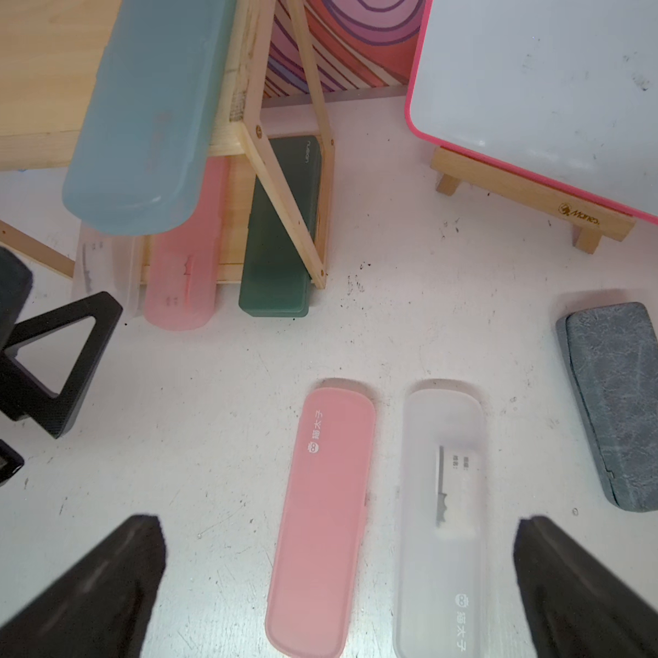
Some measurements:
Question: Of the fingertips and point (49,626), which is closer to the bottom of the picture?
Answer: Point (49,626).

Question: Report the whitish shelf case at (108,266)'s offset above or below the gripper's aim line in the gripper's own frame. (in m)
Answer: Down 0.043 m.

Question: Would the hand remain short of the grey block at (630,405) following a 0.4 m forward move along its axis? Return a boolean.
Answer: False

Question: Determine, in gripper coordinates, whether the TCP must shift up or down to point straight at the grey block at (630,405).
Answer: Down.

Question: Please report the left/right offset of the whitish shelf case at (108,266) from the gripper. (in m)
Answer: Left 0.277 m.

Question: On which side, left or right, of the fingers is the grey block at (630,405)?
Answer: Right.

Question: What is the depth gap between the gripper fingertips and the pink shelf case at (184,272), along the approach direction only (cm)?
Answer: ~32.5 cm.

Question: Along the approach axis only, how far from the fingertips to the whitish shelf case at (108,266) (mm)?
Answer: ~347 mm.

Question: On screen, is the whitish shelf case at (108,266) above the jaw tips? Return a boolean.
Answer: True.

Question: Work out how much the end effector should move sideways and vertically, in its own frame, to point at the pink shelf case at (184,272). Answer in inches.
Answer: Left 7.1 in; down 1.6 in.

